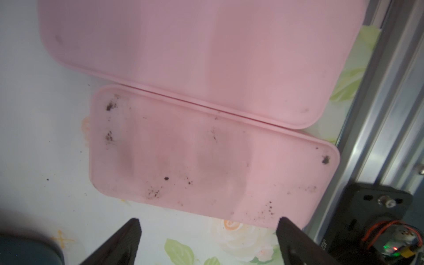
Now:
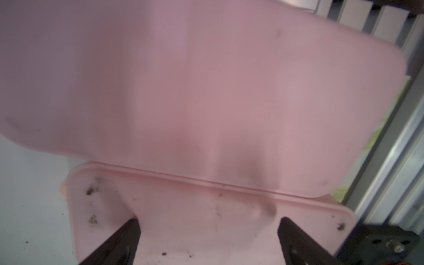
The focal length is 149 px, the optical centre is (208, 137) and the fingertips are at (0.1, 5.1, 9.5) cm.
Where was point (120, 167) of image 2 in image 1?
[134, 87]
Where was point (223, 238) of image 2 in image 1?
[219, 165]
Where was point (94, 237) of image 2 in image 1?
[108, 155]
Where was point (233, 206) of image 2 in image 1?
[227, 131]
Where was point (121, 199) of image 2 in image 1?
[133, 115]
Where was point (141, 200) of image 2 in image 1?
[149, 118]
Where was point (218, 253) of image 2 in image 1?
[214, 181]
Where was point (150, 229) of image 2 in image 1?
[155, 148]
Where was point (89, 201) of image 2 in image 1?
[108, 116]
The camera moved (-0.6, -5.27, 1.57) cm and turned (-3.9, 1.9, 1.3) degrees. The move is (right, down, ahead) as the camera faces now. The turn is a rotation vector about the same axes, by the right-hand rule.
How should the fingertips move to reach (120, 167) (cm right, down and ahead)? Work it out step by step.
In image 1: (134, 87)
Lens distortion: small
Without the rotation = (134, 87) rotated by (3.9, -1.9, -1.3) degrees = (124, 76)
Parallax in y = 76 − 167 = -91 px
Pixels from centre = 76 − 137 = -61 px
Depth = (focal length × move down − pixels from centre × move ahead) ÷ parallax = (149 × (-5.27) − (-61) × 1.57) ÷ (-91) = (-785.23 − (-95.77)) ÷ (-91) = -689.46 ÷ (-91) = 7.6 cm
Right of the camera = (x − centre x) × depth ÷ focal length = (120 − 208) × 7.6 ÷ 149 = -4.5 cm
Down from the camera = (y − centre y) × depth ÷ focal length = (167 − 137) × 7.6 ÷ 149 = 1.5 cm
From the fingertips = (right, down, depth) − fingertips = (-4.5, 1.5, 7.6) − (0.1, 5.1, 9.5) = (-4.6, -3.6, -1.9) cm
Between the fingers? no
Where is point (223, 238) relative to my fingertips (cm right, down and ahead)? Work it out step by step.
In image 1: (219, 165)
Lens distortion: small
Without the rotation = (219, 165) rotated by (3.9, -1.9, -1.3) degrees = (214, 154)
Parallax in y = 154 − 238 = -84 px
Pixels from centre = 154 − 137 = 17 px
Depth = (focal length × move down − pixels from centre × move ahead) ÷ parallax = (149 × (-5.27) − 17 × 1.57) ÷ (-84) = (-785.23 − 26.69) ÷ (-84) = -811.92 ÷ (-84) = 9.7 cm
Right of the camera ≈ 1.0 cm
Down from the camera ≈ 6.1 cm
From the fingertips = (right, down, depth) − fingertips = (1.0, 6.1, 9.7) − (0.1, 5.1, 9.5) = (0.9, 1.0, 0.2) cm
Between the fingers? maybe
